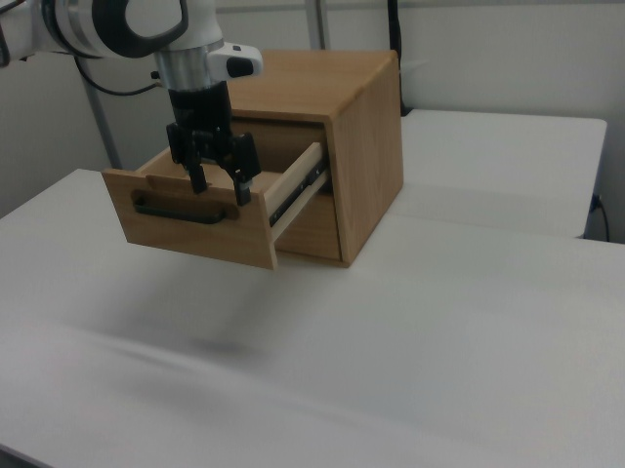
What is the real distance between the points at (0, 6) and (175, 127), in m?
0.26
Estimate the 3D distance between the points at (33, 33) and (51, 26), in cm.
2.2
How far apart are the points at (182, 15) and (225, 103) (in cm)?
13.3
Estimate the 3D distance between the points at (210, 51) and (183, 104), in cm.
7.6
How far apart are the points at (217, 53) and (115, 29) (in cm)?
13.5
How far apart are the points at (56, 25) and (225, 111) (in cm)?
21.5
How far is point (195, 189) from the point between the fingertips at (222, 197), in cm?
4.5
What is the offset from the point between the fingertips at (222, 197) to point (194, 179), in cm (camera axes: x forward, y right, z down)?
0.8, -4.1, -2.6
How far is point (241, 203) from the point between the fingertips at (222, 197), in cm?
4.9
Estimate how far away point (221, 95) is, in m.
0.75
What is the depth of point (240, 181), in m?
0.79
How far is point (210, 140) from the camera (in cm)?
78.4
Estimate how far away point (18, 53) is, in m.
0.65
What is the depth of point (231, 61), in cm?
72.4
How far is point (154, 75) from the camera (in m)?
0.75
